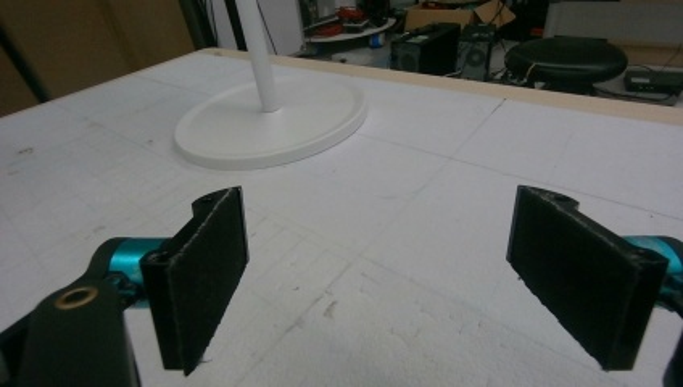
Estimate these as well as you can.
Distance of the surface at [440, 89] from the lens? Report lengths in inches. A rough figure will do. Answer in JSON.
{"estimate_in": 16}
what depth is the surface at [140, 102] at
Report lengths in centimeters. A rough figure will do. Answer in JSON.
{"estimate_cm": 50}
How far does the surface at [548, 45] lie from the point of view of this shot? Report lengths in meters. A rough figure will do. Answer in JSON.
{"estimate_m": 1.06}
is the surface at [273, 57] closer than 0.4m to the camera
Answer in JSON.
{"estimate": false}
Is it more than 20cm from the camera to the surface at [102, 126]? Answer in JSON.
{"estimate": true}
